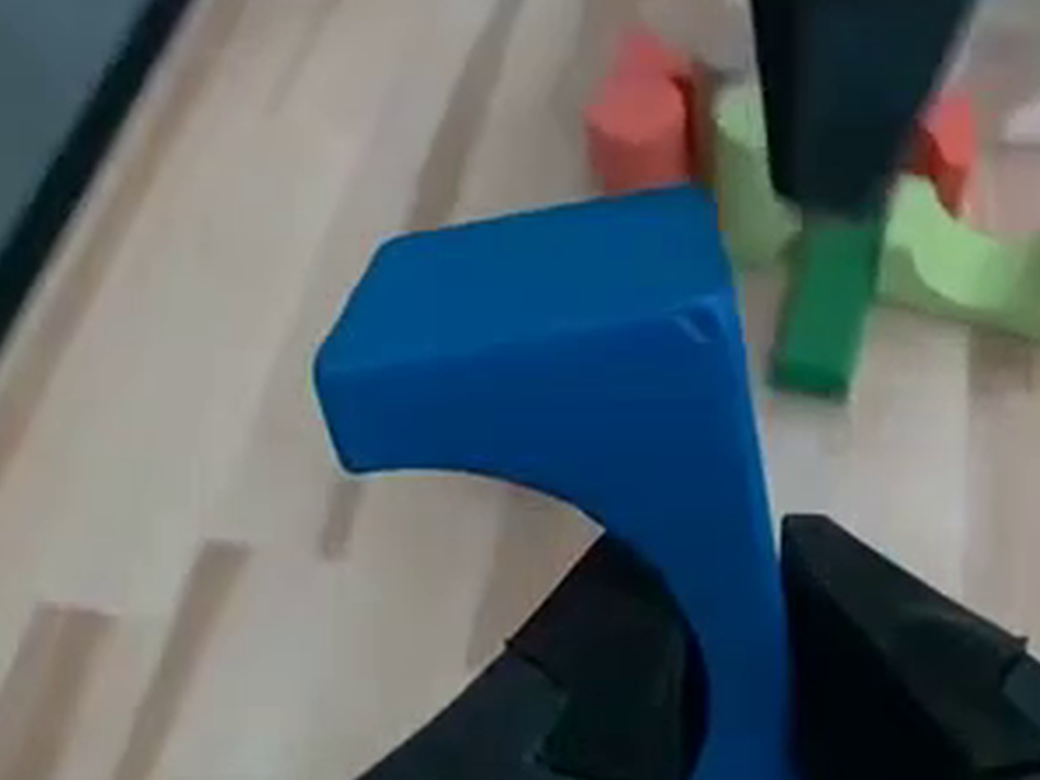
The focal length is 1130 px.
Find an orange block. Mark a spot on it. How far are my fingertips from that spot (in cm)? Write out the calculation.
Where the fingertips would meet: at (737, 556), depth ≈ 10.9 cm
Orange block: at (632, 117), depth ≈ 33.9 cm
Ahead = object depth − fingertip depth = 33.9 − 10.9 = 23.0 cm
Right of the fingertips ≈ -0.9 cm
Down from the fingertips ≈ -9.3 cm
Distance = √(ahead² + right² + down²) = √(23.0² + (-0.9)² + (-9.3)²) = 24.8 cm
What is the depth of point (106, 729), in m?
0.31
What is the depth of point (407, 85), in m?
0.44
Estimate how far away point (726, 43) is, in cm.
44.2
